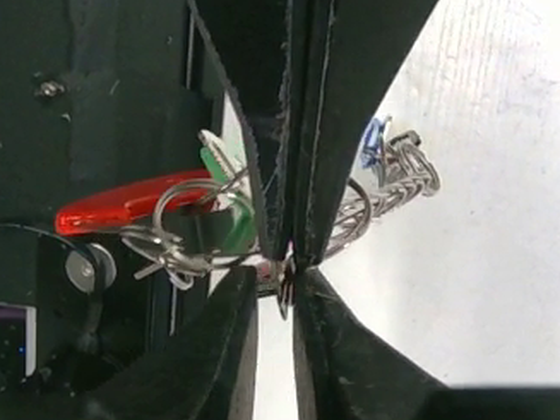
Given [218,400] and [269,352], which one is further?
[269,352]

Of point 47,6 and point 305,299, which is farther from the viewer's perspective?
point 47,6

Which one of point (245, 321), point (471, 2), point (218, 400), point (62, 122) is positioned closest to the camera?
point (218, 400)

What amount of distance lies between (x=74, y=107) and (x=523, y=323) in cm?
28.9

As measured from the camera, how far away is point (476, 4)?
356mm

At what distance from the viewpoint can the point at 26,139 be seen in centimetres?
39.5

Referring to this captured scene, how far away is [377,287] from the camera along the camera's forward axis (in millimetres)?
396

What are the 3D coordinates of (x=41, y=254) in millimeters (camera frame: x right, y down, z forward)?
(-141, 26, 401)

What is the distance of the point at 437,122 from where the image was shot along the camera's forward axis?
37.2 cm

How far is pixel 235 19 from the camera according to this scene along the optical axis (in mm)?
87

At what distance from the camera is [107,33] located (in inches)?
14.87

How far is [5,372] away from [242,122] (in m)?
0.39

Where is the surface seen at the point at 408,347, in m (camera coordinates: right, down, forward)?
(0.076, 0.081, 0.402)

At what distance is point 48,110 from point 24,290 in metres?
0.11

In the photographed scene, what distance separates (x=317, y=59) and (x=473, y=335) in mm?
334

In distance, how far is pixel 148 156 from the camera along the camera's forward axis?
0.39m

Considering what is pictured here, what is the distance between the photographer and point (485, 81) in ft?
1.20

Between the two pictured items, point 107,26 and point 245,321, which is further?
point 107,26

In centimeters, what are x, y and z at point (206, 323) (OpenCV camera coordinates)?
(-1.2, 1.8, 10.8)

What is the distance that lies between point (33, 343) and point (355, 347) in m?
0.37

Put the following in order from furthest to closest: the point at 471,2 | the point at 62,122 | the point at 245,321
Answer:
the point at 62,122 > the point at 471,2 > the point at 245,321

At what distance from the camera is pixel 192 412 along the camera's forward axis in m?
0.07

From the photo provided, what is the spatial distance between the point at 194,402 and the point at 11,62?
0.36 meters
